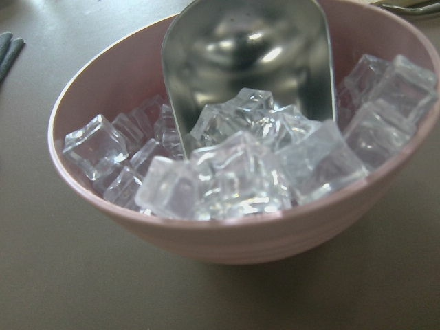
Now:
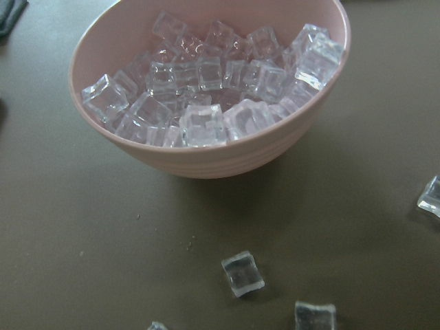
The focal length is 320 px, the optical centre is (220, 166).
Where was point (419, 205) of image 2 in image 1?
out of view
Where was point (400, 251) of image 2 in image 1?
out of view
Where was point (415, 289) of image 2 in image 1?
out of view
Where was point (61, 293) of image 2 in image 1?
out of view
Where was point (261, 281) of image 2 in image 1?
out of view
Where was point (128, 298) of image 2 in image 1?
out of view
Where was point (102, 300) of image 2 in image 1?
out of view
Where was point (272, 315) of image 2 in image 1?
out of view
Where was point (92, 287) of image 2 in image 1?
out of view
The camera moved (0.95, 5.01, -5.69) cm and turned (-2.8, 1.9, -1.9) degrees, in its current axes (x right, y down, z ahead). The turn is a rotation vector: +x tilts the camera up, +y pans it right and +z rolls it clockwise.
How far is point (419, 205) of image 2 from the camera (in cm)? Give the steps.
In image 1: out of view, so can't triangulate
Depth ≈ 23.7 cm
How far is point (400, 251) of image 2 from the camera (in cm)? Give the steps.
In image 1: out of view, so can't triangulate
Depth ≈ 22.2 cm
